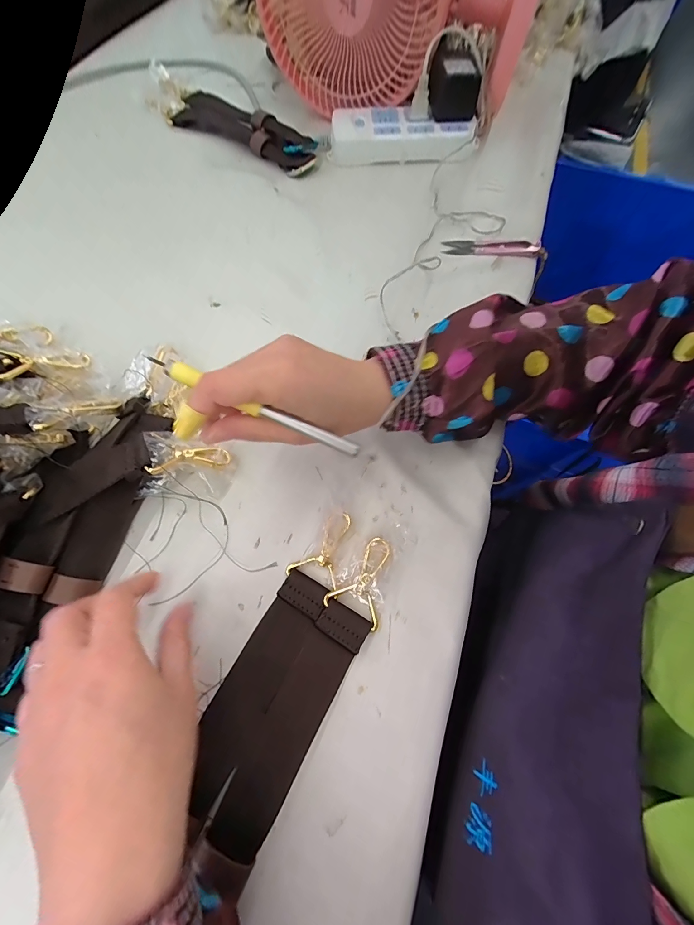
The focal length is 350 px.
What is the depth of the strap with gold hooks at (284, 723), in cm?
23.7
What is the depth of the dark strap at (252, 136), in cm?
48.3
